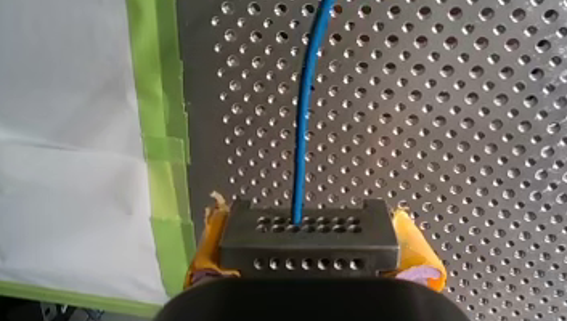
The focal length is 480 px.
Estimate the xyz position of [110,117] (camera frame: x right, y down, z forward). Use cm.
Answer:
(-15.3, -3.8, 43.4)

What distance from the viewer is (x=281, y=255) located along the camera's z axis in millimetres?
112

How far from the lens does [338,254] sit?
11.1 cm

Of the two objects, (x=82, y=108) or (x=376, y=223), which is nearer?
(x=376, y=223)

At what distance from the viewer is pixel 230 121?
1.330 ft

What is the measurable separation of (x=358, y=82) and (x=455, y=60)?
7.0 cm

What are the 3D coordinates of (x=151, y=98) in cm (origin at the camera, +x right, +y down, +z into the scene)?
(-11.1, -5.2, 41.2)

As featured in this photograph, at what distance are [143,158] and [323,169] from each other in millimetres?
166

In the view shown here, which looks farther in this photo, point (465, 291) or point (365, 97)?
point (465, 291)

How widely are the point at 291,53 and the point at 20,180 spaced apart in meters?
0.324

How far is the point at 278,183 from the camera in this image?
43.0 cm

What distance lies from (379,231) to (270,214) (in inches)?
1.12

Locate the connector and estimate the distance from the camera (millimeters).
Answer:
(309, 238), 114 millimeters

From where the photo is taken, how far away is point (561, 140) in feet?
1.158

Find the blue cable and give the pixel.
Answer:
[304, 117]

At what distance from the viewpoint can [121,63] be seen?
40.3cm

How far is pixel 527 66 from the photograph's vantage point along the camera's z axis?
1.084 feet

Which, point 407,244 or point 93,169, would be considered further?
point 93,169

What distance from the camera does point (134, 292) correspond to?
0.547m
